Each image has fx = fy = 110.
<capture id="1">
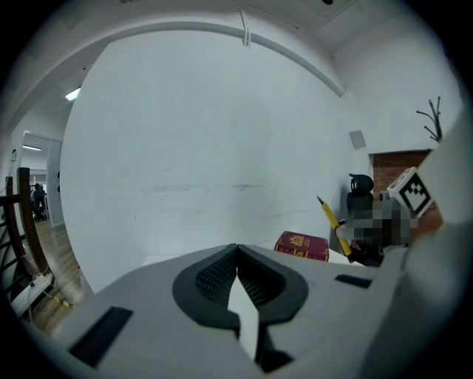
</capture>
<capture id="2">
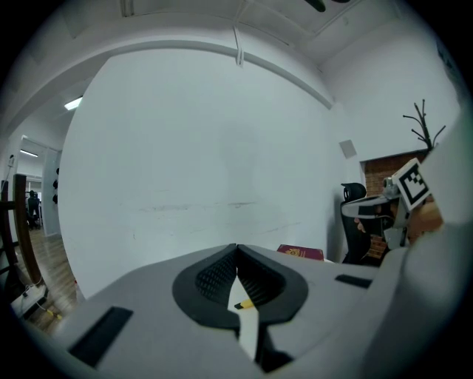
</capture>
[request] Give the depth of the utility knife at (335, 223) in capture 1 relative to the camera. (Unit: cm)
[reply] 17.5 cm
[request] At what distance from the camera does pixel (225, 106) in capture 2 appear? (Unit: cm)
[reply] 50.8 cm
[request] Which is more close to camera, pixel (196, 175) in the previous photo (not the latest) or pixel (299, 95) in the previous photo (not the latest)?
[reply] pixel (196, 175) in the previous photo (not the latest)
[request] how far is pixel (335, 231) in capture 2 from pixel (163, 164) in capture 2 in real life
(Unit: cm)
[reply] 143.7 cm
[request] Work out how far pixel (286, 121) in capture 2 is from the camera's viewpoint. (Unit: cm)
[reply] 65.8 cm
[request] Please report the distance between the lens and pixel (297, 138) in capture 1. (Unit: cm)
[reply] 57.2 cm
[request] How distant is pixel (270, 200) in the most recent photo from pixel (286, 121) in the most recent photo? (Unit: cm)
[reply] 54.9 cm
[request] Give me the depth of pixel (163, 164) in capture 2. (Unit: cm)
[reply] 40.5 cm
